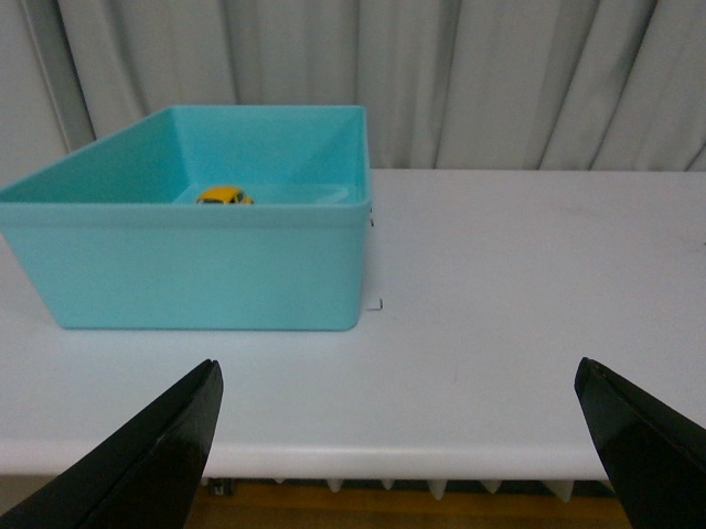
the surface at (203,460) observed depth	0.092 metres.
depth at the surface at (200,354)	0.332 metres.
depth reading for the surface at (450,120)	0.603 metres.
dist the surface at (639,71) to the surface at (290,317)	0.563 metres.
